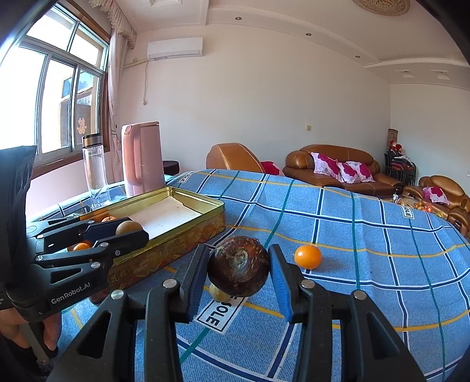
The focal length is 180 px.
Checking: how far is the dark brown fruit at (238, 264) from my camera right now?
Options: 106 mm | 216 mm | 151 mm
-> 106 mm
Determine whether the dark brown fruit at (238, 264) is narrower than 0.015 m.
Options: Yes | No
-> No
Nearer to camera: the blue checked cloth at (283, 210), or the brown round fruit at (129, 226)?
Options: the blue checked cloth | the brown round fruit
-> the brown round fruit
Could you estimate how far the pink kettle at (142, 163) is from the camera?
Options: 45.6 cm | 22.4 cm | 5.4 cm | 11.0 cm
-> 45.6 cm
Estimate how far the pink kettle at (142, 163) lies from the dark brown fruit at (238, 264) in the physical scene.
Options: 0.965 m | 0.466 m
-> 0.466 m
